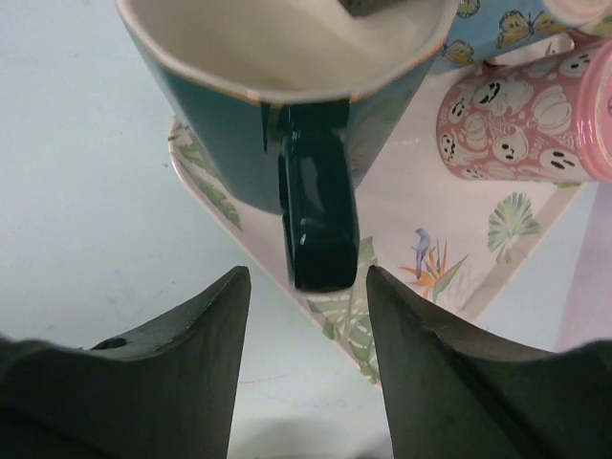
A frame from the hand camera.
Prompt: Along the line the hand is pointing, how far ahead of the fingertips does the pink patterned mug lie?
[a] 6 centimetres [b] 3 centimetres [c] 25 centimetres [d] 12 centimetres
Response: [d]

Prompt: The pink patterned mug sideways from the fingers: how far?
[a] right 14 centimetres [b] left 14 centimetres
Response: [a]

